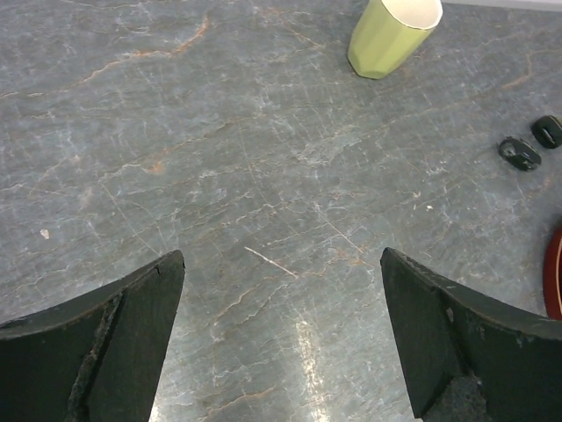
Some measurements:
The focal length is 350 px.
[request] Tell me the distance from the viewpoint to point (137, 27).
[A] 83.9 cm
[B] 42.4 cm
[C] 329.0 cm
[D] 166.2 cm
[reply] B
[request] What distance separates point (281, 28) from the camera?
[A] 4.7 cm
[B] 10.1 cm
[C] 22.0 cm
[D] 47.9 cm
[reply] D
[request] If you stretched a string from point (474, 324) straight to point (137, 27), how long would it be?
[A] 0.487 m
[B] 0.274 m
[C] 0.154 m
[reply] A
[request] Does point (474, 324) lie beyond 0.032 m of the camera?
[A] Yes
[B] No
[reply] A
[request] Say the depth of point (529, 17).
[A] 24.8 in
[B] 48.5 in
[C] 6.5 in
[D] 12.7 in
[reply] A
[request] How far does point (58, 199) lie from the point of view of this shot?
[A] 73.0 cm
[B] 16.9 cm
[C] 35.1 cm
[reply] C
